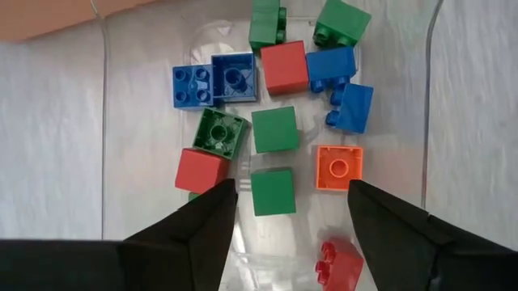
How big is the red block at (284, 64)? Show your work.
Physical size ≈ 3.5 cm
Edges: (281, 44), (289, 92)
Size in pixels = √((289 - 281)² + (92 - 44)²) = 49 px
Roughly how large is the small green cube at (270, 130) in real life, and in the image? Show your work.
Physical size ≈ 3.1 cm
Edges: (253, 133), (296, 127)
Size in pixels = √((296 - 253)² + (133 - 127)²) = 43 px
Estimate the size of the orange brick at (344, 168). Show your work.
Physical size ≈ 3.2 cm
Edges: (317, 167), (362, 169)
Size in pixels = √((362 - 317)² + (169 - 167)²) = 45 px
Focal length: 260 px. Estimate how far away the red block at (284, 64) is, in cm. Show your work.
Depth = focal length · physical size / size in pixels = 260 · 3.5 / 49 = 18.6 cm
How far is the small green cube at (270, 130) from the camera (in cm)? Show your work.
Depth = focal length · physical size / size in pixels = 260 · 3.1 / 43 = 18.7 cm
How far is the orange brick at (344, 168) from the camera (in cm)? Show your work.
Depth = focal length · physical size / size in pixels = 260 · 3.2 / 45 = 18.5 cm
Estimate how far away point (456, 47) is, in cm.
20.5
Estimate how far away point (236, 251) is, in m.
0.223
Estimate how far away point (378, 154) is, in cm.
21.1
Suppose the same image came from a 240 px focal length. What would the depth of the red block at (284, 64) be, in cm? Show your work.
Depth = focal length · physical size / size in pixels = 240 · 3.5 / 49 = 17.1 cm
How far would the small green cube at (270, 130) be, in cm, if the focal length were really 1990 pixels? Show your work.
Depth = focal length · physical size / size in pixels = 1990 · 3.1 / 43 = 143.5 cm
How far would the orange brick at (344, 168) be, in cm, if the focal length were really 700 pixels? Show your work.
Depth = focal length · physical size / size in pixels = 700 · 3.2 / 45 = 49.8 cm
